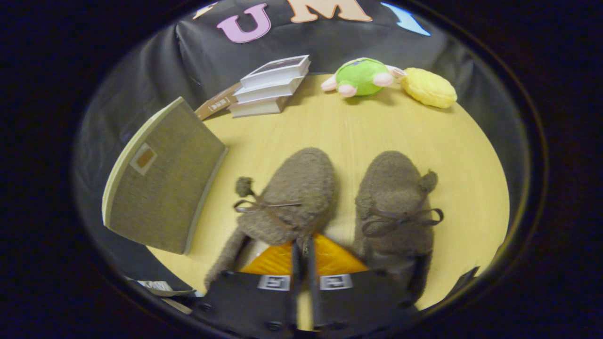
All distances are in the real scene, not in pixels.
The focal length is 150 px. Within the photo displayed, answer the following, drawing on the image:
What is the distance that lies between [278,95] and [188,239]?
0.399m

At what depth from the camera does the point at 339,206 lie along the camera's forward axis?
19.9cm

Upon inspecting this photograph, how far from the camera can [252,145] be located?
30.3 cm

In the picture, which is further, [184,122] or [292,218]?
[184,122]

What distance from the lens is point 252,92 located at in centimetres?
31.1

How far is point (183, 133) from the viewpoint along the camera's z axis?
0.608 feet

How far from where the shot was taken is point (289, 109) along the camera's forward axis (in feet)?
1.142

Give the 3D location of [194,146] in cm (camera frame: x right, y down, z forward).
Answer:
(-19.4, -5.9, 21.6)

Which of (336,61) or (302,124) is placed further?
(336,61)

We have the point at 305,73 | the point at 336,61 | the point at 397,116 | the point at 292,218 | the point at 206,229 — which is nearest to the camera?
the point at 292,218

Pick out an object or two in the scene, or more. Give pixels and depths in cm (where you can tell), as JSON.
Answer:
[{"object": "storage box", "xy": [165, 179]}, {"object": "wooden tabletop", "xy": [358, 136], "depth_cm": 25.7}]

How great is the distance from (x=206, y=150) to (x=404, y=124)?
396 mm

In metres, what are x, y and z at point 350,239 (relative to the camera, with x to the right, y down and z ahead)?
(0.056, 0.090, 0.168)

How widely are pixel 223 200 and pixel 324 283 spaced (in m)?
0.237

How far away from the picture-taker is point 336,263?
86mm

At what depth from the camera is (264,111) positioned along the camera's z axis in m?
0.345

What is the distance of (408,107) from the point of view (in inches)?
11.02

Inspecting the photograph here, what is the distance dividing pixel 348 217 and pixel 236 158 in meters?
0.243
